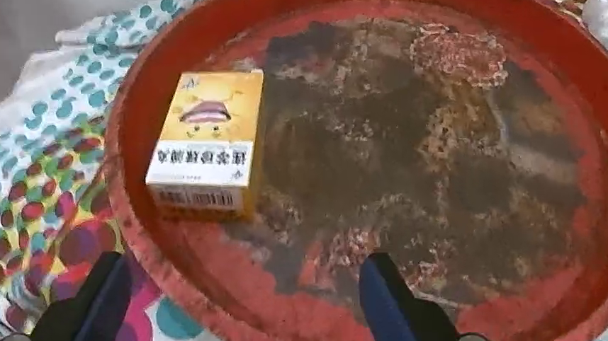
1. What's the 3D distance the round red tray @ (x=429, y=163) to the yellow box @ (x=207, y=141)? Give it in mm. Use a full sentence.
The direct distance between the round red tray and the yellow box works out to 122 millimeters.
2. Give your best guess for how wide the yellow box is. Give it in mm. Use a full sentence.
A grasp on the yellow box requires a jaw opening of about 52 millimeters.
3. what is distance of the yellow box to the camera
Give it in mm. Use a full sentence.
The yellow box lies at roughly 217 millimeters from the camera.
